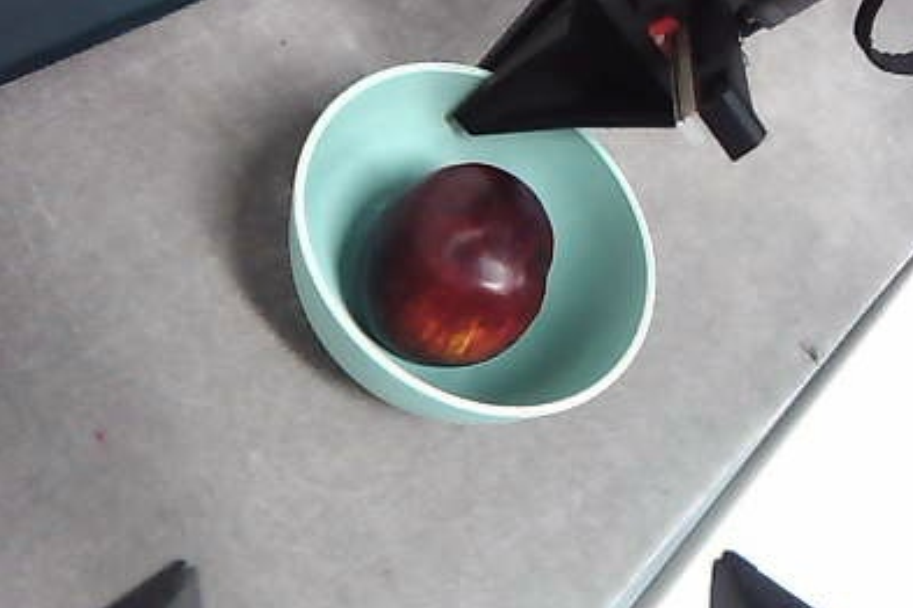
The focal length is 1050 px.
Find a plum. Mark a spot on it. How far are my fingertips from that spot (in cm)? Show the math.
Where the fingertips would meet: at (467, 586), depth ≈ 12.3 cm
Plum: at (465, 263), depth ≈ 31.5 cm
Ahead = object depth − fingertip depth = 31.5 − 12.3 = 19.2 cm
Right of the fingertips ≈ 0.1 cm
Down from the fingertips ≈ -5.1 cm
Straight-line distance = √(ahead² + right² + down²) = √(19.2² + 0.1² + (-5.1)²) = 19.9 cm
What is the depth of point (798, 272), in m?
0.450
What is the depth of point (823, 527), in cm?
40.3
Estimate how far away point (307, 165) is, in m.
0.304
